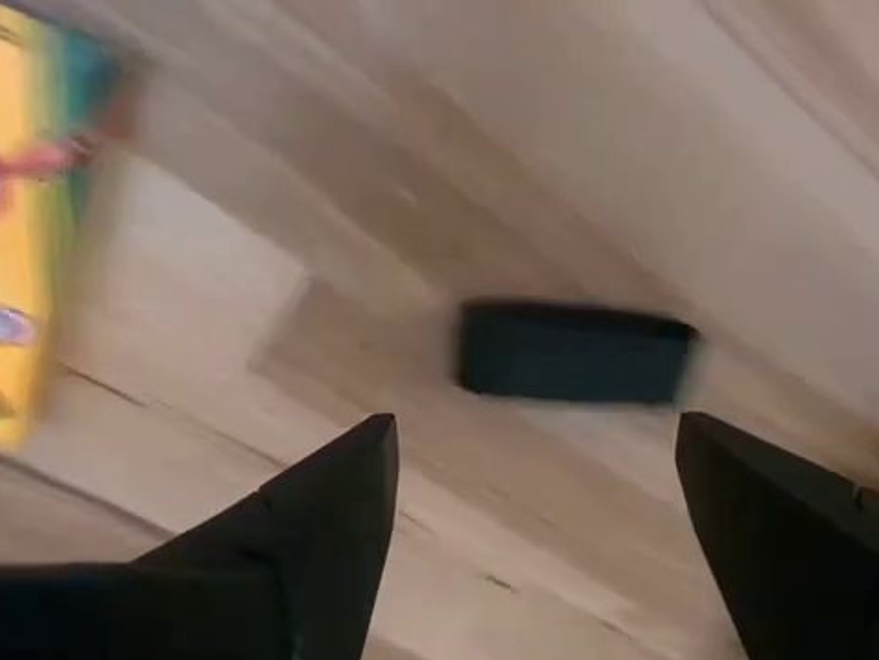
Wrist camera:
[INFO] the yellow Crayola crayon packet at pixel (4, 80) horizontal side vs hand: left
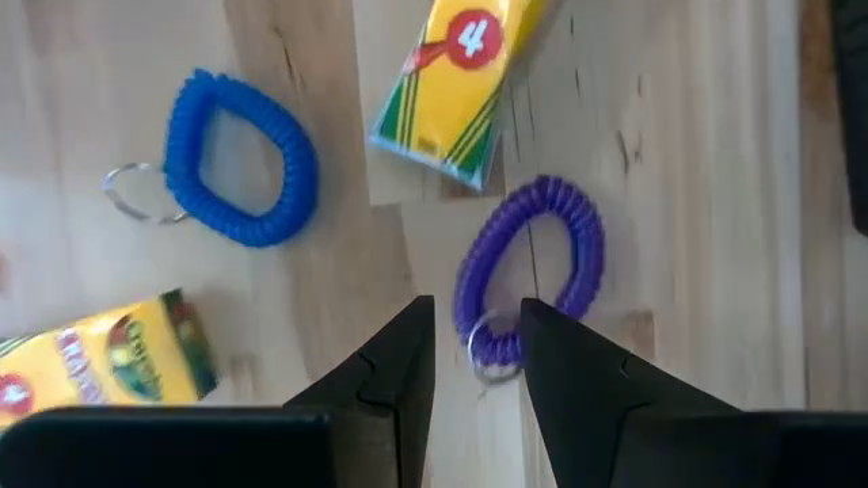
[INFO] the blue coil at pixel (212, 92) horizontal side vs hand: left
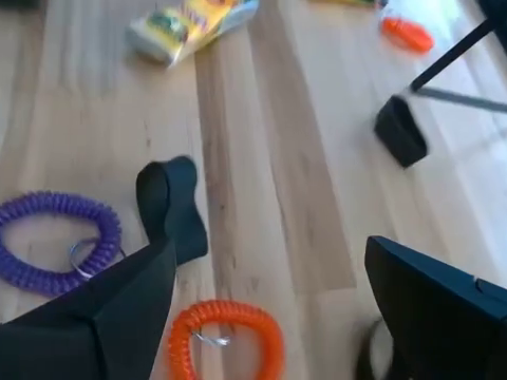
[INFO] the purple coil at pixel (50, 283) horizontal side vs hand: left
